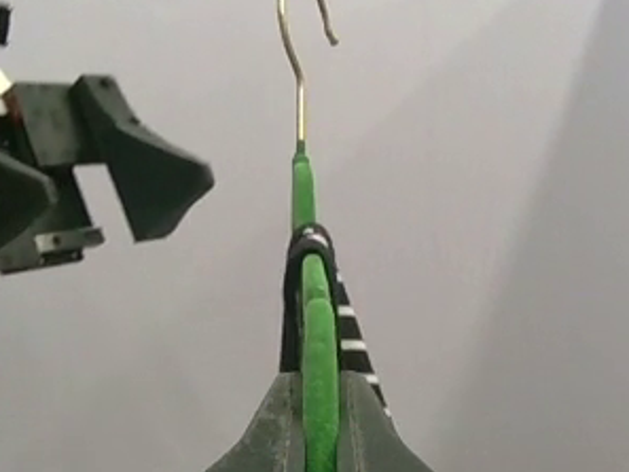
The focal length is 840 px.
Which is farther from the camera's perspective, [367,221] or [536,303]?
[536,303]

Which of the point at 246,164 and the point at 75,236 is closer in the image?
the point at 75,236

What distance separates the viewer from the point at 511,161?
3.262 ft

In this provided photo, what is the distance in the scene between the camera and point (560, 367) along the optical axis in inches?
40.70

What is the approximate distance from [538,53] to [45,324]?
0.639m

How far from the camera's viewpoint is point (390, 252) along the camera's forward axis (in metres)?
0.956

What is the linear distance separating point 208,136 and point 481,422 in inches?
18.65

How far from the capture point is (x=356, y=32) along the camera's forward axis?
36.70 inches

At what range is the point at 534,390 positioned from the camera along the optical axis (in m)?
1.026

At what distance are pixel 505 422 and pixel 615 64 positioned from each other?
18.19 inches

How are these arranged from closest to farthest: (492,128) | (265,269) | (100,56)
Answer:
(100,56), (265,269), (492,128)

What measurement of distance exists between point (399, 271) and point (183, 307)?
0.251 meters

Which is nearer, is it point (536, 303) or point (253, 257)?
point (253, 257)

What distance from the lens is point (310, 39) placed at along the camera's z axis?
916 mm

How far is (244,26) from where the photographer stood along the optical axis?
2.936ft

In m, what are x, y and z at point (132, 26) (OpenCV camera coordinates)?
(-0.184, -0.211, 0.859)

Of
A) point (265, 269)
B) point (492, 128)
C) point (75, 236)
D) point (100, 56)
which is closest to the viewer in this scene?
point (75, 236)

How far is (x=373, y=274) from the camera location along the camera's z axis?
0.951m

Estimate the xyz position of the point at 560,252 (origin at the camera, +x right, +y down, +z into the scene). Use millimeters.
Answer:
(304, 21, 1022)

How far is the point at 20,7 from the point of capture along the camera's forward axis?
0.824 metres

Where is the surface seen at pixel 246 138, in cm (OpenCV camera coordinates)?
(-7.2, -10.3, 90.0)

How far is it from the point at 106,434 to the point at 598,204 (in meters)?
0.646

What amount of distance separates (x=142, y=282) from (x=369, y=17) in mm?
382
